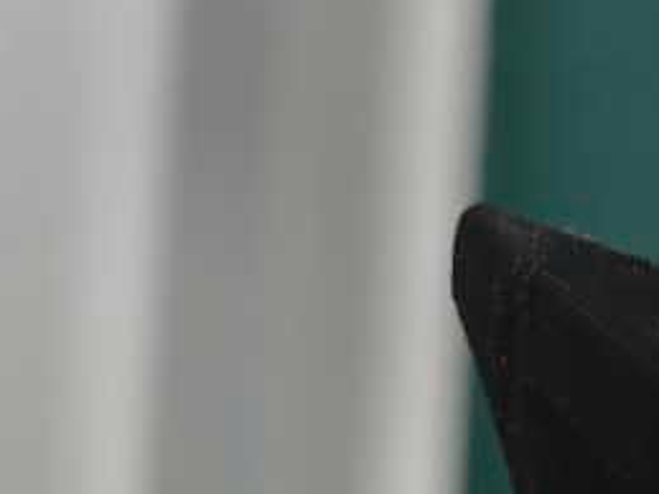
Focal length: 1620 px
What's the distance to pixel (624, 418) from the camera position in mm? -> Roughly 124 millimetres
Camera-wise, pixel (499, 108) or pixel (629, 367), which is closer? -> Pixel (629, 367)
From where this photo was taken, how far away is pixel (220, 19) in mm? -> Roughly 235 millimetres
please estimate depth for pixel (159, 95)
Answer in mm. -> Roughly 235 millimetres
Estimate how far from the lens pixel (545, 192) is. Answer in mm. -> Roughly 236 millimetres
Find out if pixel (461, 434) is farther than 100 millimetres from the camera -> Yep
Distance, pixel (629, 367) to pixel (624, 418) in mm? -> Roughly 5 millimetres
